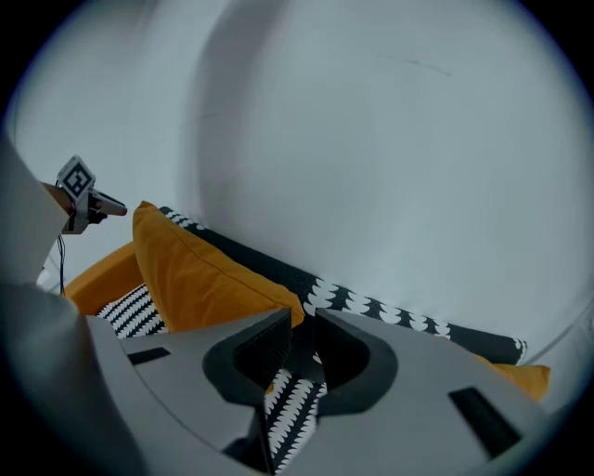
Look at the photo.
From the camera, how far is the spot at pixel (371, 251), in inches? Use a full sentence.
The image puts the spot at pixel (371, 251) at a depth of 7.7 inches.
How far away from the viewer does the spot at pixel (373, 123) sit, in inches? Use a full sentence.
Measured from the camera, the spot at pixel (373, 123) is 4.8 inches away.
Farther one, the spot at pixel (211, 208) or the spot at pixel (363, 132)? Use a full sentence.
Of the spot at pixel (211, 208) and the spot at pixel (363, 132), the one farther from the camera is the spot at pixel (211, 208).
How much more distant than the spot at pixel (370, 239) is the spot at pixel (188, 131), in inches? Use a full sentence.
The range offset of the spot at pixel (188, 131) beyond the spot at pixel (370, 239) is 1.8 inches.
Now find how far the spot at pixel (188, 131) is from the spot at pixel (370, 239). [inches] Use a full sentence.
The distance from the spot at pixel (370, 239) to the spot at pixel (188, 131) is 17.9 inches.
